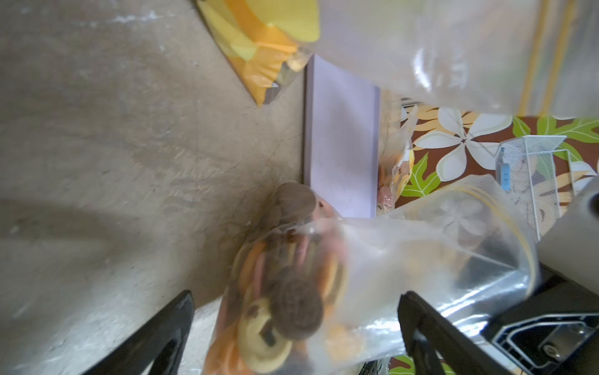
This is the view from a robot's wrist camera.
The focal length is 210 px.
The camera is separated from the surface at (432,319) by 7.6 cm.
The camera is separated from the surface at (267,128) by 18.3 cm.
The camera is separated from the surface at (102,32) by 9.3 cm.
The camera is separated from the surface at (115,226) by 10.0 cm.
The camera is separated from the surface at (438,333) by 7.2 cm.
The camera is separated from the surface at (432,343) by 7.5 cm.
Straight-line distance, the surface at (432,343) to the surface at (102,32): 18.0 cm.
